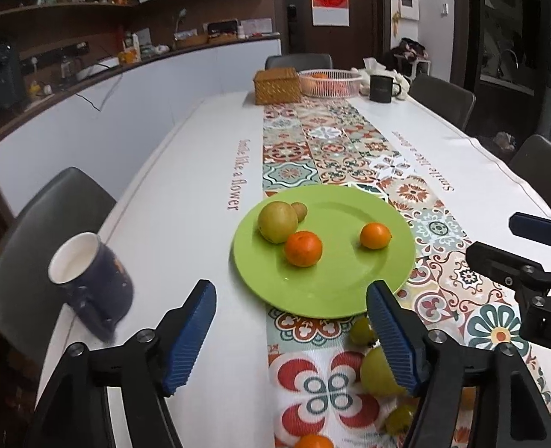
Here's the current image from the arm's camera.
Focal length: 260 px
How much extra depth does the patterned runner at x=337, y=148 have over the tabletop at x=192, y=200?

That's about 3.8 inches.

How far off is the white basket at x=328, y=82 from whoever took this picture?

That's 31.8 inches.

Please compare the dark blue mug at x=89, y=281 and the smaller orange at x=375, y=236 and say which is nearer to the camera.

I'd say the dark blue mug.

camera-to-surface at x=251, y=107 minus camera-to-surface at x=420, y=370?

By about 29.9 inches.

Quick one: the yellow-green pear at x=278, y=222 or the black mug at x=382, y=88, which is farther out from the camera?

The farther one is the black mug.

